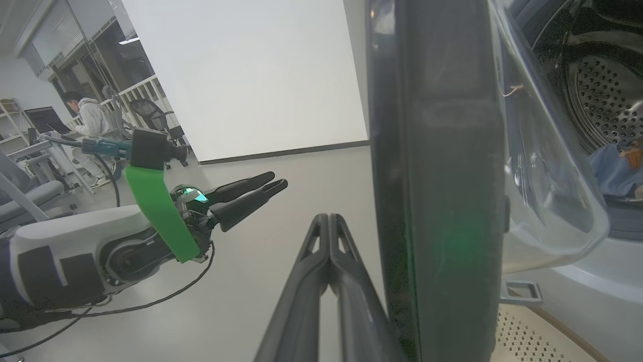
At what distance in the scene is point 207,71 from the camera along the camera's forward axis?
6.374 feet

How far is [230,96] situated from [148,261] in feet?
6.421

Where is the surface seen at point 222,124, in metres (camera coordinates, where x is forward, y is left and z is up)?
(2.137, 0.832, 0.471)

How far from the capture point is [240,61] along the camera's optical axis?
1783 millimetres

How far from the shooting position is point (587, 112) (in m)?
0.449

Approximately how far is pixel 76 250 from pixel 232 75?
191.9 cm

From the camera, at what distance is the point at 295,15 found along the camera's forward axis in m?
1.486

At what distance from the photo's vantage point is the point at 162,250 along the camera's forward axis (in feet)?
0.823

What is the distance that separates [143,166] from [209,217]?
83 millimetres

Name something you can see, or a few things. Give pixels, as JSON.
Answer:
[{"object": "door", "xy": [442, 151]}, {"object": "person", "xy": [93, 121]}]

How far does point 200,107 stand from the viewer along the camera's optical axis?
2124 mm

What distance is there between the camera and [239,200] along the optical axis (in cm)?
28.6

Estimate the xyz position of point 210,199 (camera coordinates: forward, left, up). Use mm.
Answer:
(295, 129, -25)

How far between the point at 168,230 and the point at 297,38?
1634 millimetres

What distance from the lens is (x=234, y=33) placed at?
1.712 metres
